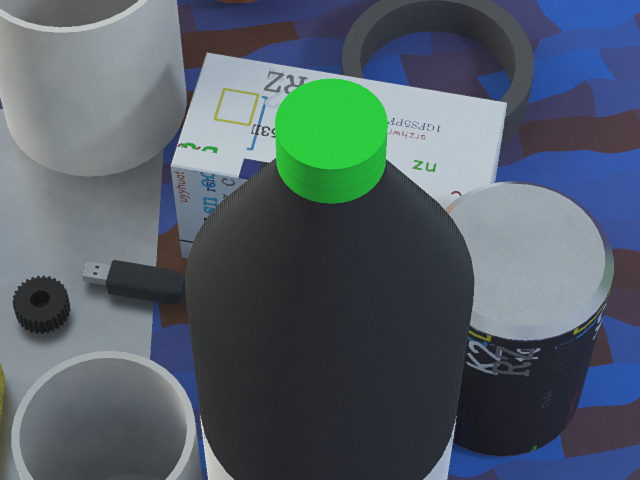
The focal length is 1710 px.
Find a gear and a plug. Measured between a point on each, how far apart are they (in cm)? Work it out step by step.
Gear: pixel (38, 295), depth ≈ 77.7 cm
Plug: pixel (137, 281), depth ≈ 77.6 cm
Offset across the image ≈ 4.6 cm
Depth offset = 77.7 - 77.6 = 0.1 cm
Straight-line distance = sqrt(offset across the image^2 + depth offset^2) = sqrt(4.6^2 + 0.1^2) = 4.6 cm
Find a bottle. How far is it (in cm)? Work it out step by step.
Pixel: (329, 307)
Edges: (185, 279), (474, 279)
Apparent size = 474 - 185 = 289 px
True size ≈ 8.7 cm
Depth = focal length * true size / apparent size = 1710 * 8.7 / 289 = 51.5 cm
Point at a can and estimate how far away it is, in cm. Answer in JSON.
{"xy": [528, 314], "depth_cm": 65.3}
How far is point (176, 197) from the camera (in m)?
0.75
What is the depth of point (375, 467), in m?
0.53
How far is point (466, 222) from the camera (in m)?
0.68
